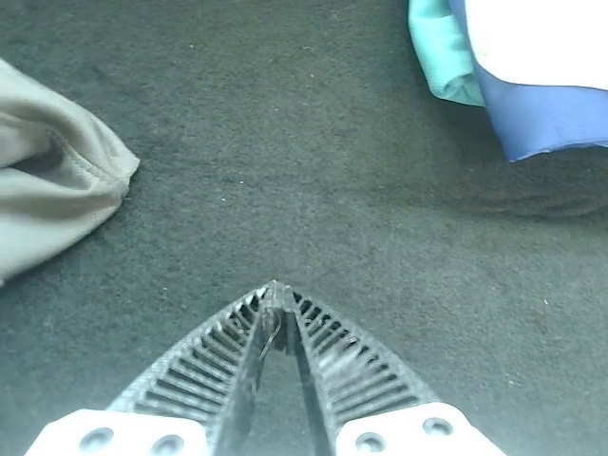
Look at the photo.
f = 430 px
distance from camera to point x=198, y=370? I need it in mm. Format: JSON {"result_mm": 93}
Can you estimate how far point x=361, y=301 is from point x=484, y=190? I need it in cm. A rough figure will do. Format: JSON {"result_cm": 8}
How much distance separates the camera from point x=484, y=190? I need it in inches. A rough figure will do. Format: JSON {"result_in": 8}
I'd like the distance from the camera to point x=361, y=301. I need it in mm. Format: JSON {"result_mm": 174}
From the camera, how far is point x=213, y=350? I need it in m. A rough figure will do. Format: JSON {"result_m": 0.10}
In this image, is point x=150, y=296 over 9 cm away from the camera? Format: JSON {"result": true}
